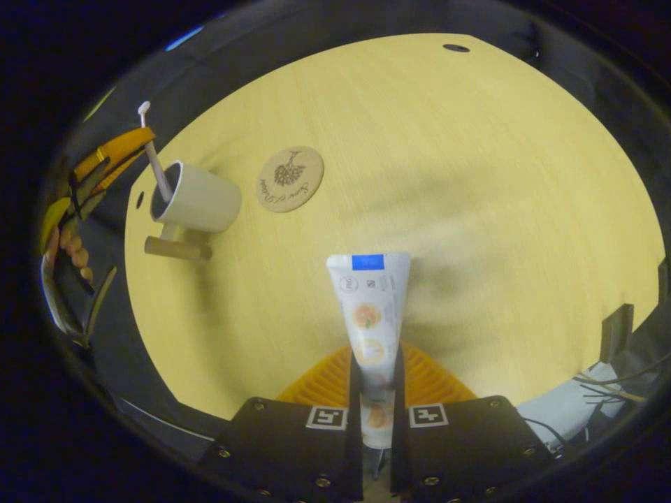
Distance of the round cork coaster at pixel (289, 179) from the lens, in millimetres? 237
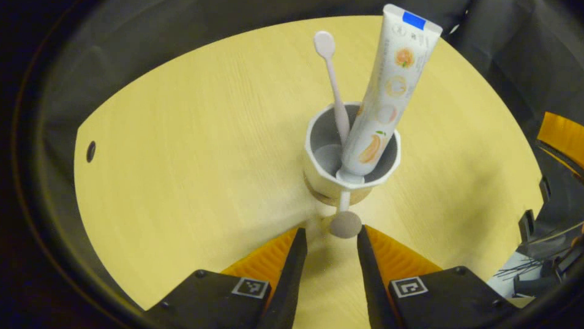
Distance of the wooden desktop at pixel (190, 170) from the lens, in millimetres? 281
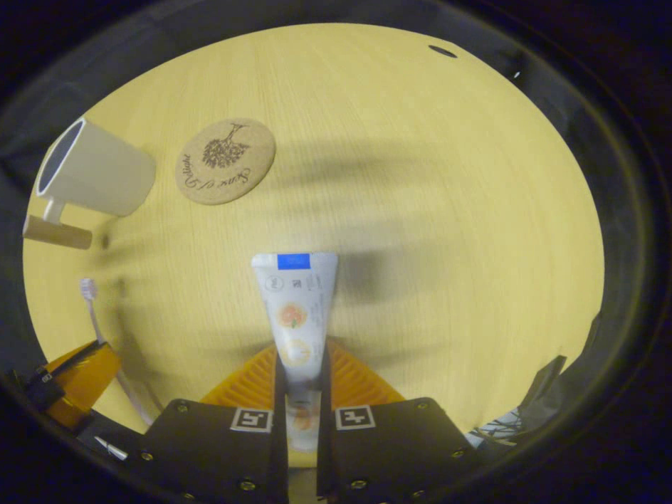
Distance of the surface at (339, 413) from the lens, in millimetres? 66
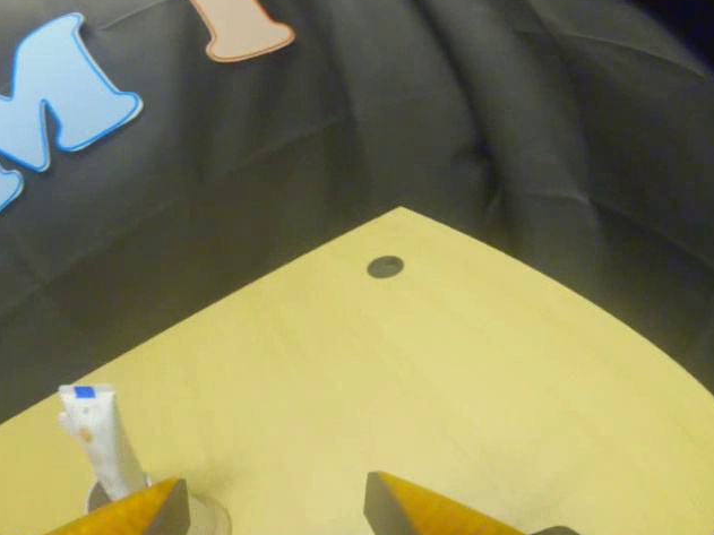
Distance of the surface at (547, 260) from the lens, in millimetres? 741
